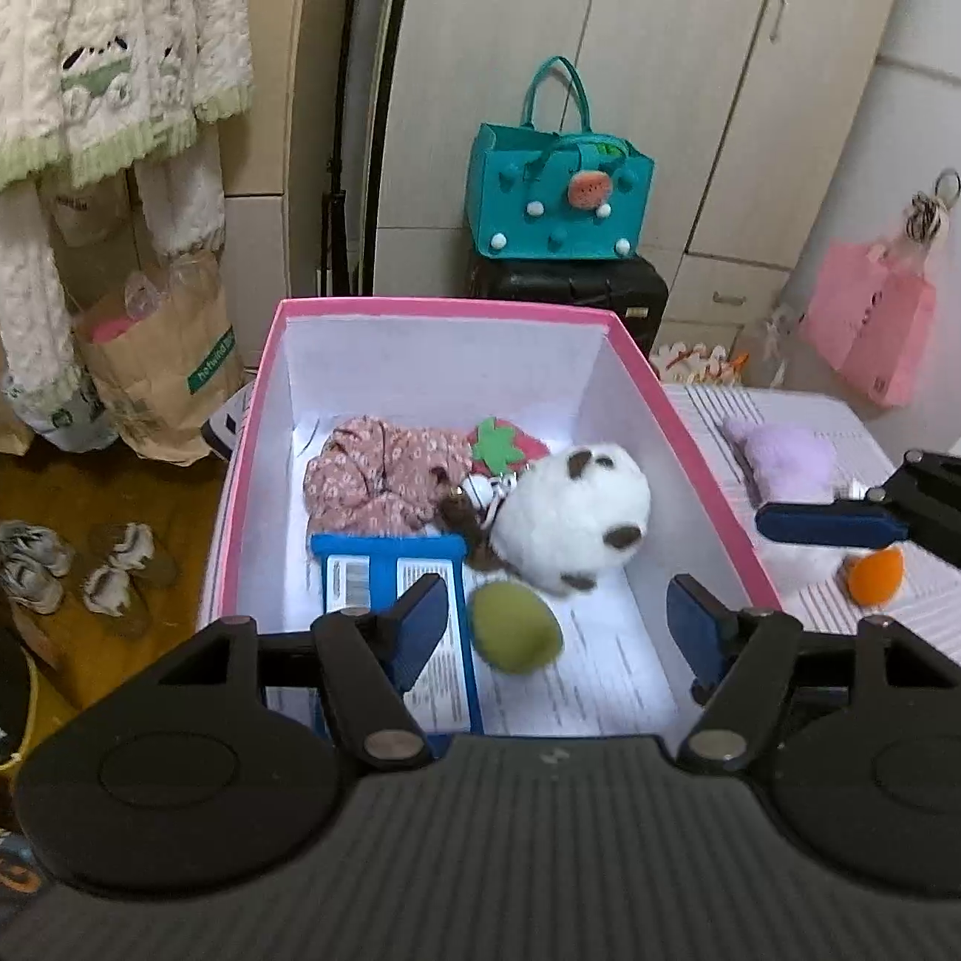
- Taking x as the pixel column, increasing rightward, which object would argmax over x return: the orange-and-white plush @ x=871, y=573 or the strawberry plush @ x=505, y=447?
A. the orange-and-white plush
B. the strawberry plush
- A
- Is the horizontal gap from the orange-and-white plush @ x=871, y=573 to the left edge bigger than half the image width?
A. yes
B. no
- A
